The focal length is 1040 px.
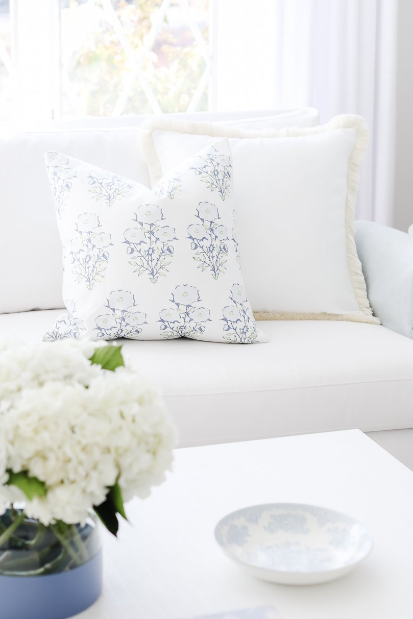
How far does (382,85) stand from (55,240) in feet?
4.49

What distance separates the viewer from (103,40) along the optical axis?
10.2 ft

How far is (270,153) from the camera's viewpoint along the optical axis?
2.29 metres

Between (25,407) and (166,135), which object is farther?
(166,135)

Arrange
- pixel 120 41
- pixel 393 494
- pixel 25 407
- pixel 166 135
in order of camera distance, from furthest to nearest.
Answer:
pixel 120 41 > pixel 166 135 > pixel 393 494 > pixel 25 407

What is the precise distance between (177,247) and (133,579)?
0.95 m

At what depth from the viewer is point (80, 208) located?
81.8 inches

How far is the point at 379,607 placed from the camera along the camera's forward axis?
1.15 metres

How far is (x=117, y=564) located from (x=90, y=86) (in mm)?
2144

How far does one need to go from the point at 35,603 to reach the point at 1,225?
1270mm

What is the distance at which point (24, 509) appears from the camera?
1.05 metres

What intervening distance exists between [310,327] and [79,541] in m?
1.20

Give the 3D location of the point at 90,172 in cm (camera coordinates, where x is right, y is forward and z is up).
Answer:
(-24, 213, 28)

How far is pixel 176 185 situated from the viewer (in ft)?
6.87

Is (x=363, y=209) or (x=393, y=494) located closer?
(x=393, y=494)

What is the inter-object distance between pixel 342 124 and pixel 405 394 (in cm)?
70

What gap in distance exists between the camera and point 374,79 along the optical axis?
3.21 meters

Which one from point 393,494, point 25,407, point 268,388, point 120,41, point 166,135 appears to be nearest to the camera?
point 25,407

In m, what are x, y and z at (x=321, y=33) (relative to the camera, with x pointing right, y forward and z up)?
(0.35, 3.15, 0.84)

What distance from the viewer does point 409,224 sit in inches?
139

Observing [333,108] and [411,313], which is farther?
[333,108]

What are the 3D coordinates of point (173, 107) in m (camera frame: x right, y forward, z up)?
(-0.10, 3.24, 0.63)

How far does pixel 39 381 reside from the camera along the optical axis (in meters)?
1.04
